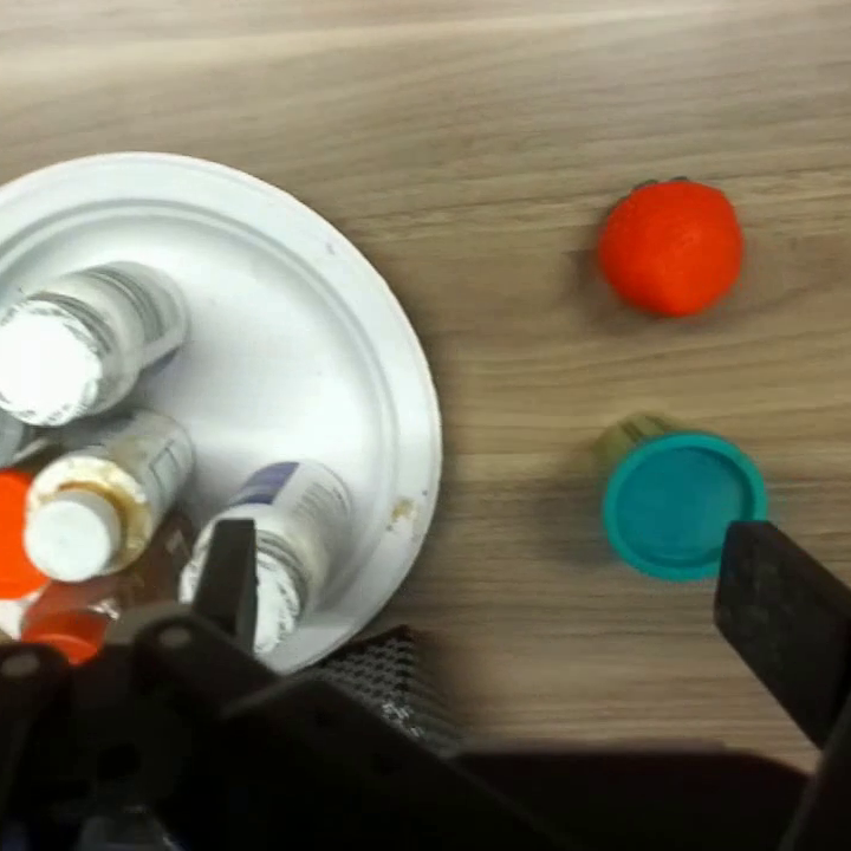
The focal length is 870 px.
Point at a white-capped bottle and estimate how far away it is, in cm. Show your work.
Pixel: (90, 332)
Edge pixels: (46, 282), (119, 401)
Size in pixels = √((119 - 46)² + (401 - 282)²) = 140 px
Actual size ≈ 4.3 cm
Depth = focal length · actual size / size in pixels = 870 · 4.3 / 140 = 26.7 cm
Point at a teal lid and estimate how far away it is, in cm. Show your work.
Pixel: (683, 482)
Edge pixels: (629, 563), (732, 444)
Size in pixels = √((732 - 629)² + (563 - 444)²) = 157 px
Actual size ≈ 5.0 cm
Depth = focal length · actual size / size in pixels = 870 · 5.0 / 157 = 27.7 cm
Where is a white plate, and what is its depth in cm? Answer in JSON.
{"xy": [294, 382], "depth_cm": 34.0}
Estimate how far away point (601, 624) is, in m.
0.354
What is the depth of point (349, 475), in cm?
34.7
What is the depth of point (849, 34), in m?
0.286
